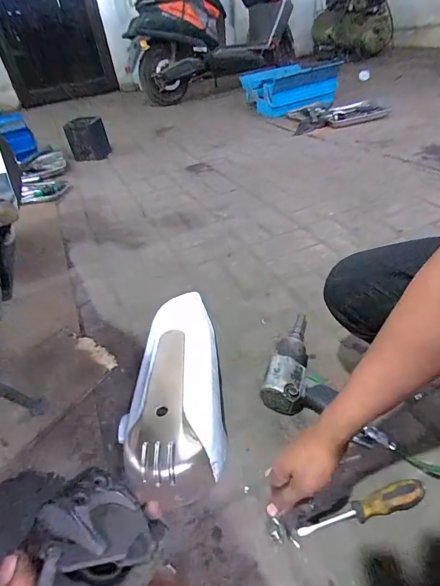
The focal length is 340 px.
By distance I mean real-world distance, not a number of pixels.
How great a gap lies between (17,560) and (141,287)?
76.5cm

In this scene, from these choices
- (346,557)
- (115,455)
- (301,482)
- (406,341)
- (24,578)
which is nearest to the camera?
(24,578)

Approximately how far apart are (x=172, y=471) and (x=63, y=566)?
0.358 metres

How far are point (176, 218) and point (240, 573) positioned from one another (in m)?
1.074

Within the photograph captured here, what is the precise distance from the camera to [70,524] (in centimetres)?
19.6

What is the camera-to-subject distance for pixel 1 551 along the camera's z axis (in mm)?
506

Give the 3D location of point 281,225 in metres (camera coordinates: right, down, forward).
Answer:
(0.211, -0.234, 1.164)

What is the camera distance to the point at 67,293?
3.185 ft

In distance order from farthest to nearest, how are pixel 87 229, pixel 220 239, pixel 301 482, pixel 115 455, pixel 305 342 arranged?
pixel 87 229, pixel 220 239, pixel 305 342, pixel 115 455, pixel 301 482

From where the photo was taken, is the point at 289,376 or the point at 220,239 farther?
the point at 220,239

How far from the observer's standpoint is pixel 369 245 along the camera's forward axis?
40.44 inches

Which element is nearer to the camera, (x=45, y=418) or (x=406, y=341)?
(x=406, y=341)

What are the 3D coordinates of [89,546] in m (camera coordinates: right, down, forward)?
(-0.074, 0.144, 0.192)

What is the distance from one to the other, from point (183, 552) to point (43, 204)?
4.607 ft

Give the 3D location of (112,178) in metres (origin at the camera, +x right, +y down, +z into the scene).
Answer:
(-0.487, -0.517, 1.528)

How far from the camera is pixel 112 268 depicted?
1.062 m

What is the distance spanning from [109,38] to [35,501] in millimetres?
2587

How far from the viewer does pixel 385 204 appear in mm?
1148

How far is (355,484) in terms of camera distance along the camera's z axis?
0.535 metres

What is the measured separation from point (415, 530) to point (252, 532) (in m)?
0.229

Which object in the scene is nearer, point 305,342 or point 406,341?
point 406,341

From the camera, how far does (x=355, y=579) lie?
17.74 inches

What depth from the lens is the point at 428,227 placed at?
3.435 ft
